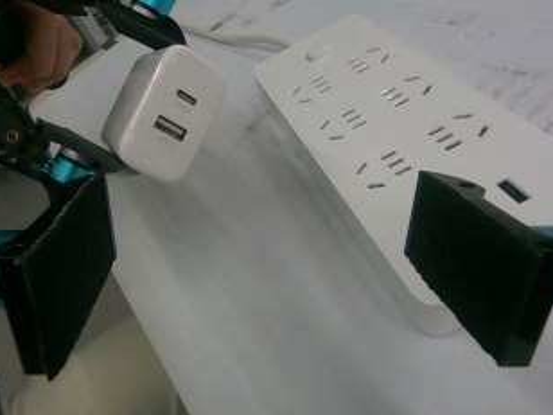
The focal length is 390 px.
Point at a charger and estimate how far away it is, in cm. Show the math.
Position in the image: (167, 103)
Edge pixels: (135, 169), (194, 50)
Span in the image = sqrt((194 - 135)^2 + (169 - 50)^2) = 133 px
Actual span ≈ 4.7 cm
Distance from the camera = focal length * actual span / span in the image = 390 * 4.7 / 133 = 13.8 cm
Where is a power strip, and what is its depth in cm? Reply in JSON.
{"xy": [386, 121], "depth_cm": 20.5}
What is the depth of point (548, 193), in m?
0.149
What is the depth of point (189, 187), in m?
0.281
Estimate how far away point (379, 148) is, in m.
0.196
